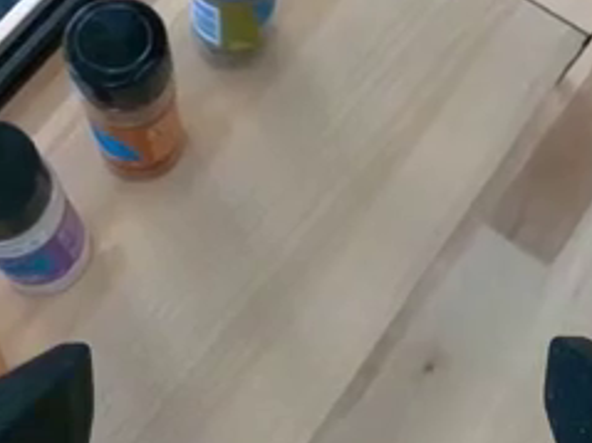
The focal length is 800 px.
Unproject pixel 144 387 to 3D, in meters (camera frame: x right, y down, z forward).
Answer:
(-0.074, 0.081, 0.386)

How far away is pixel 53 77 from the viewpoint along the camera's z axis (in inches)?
19.13

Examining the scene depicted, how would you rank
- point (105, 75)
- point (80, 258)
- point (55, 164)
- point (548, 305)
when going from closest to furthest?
1. point (105, 75)
2. point (80, 258)
3. point (55, 164)
4. point (548, 305)

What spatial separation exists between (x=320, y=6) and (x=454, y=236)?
0.152 meters

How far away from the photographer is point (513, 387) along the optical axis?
0.443 metres

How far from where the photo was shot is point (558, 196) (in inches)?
18.97

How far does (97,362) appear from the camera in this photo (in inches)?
15.29

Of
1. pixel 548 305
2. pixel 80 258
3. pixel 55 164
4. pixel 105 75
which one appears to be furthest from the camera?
pixel 548 305

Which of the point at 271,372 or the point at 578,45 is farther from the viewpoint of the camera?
the point at 578,45

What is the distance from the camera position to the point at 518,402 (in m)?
0.441

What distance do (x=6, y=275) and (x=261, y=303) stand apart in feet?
0.408

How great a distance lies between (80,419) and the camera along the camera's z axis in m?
0.098

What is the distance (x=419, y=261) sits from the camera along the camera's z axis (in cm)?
41.7

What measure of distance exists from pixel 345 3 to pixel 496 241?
0.161m

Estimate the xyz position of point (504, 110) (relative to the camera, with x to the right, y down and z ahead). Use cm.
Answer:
(11.2, -6.1, 44.8)

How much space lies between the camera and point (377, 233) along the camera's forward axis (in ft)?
1.378

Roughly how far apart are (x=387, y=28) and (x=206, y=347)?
8.14 inches

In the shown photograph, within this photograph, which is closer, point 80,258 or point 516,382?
point 80,258

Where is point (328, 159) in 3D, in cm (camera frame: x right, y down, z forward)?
(1.6, -3.3, 43.1)

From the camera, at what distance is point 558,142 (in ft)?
1.618

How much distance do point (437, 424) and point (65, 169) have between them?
24.1 centimetres

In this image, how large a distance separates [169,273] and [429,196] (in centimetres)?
14.2

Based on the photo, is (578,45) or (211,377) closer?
(211,377)
